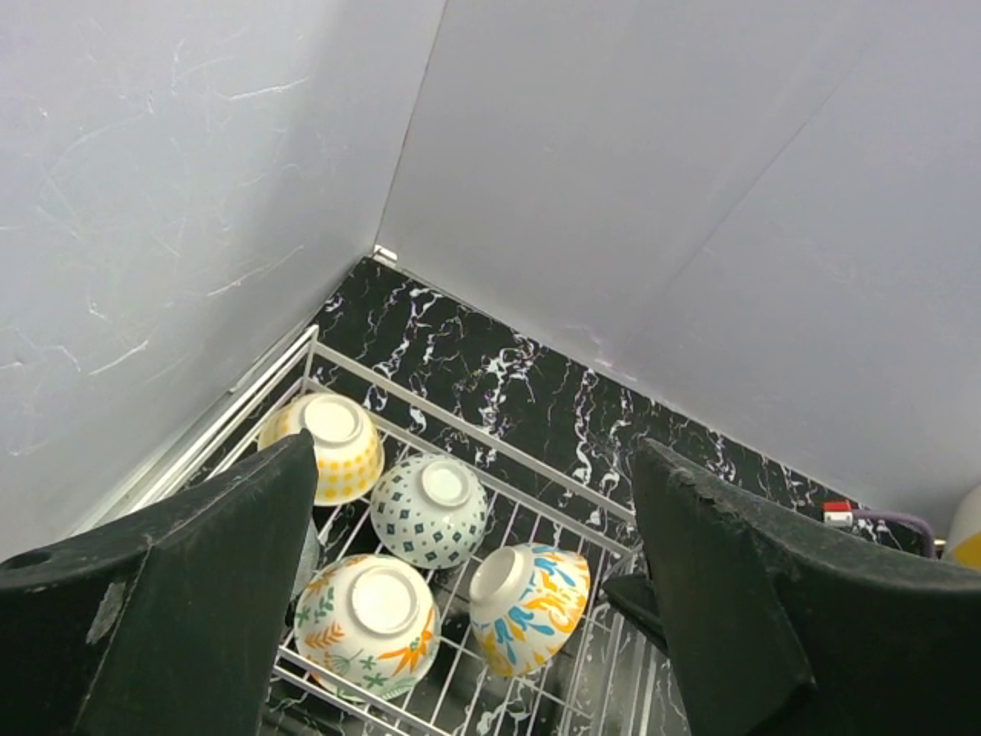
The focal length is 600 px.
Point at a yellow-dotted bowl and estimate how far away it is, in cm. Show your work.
Position in the image: (348, 448)
Opposite edges: (288, 406), (370, 488)
Size in the image = √((370 - 288)² + (488 - 406)²) = 116 px
Real size ≈ 10.8 cm
Depth = focal length × real size / size in the image = 600 × 10.8 / 116 = 55.9 cm
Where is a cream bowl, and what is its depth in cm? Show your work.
Position in the image: (365, 621)
Opposite edges: (308, 584), (434, 654)
Size in the image = √((434 - 308)² + (654 - 584)²) = 144 px
Real size ≈ 11.5 cm
Depth = focal length × real size / size in the image = 600 × 11.5 / 144 = 47.9 cm
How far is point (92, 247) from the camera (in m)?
0.38
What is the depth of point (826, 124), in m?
0.65
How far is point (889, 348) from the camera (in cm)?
76.8
